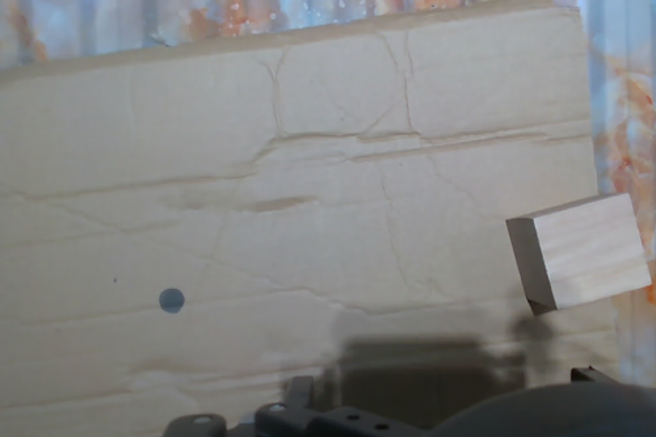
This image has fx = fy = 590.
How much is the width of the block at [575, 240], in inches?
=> 3.0 inches
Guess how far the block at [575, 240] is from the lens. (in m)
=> 0.363 metres
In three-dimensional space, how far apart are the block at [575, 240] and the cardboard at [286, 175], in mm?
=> 196 millimetres
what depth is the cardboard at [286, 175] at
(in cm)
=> 42.1 centimetres
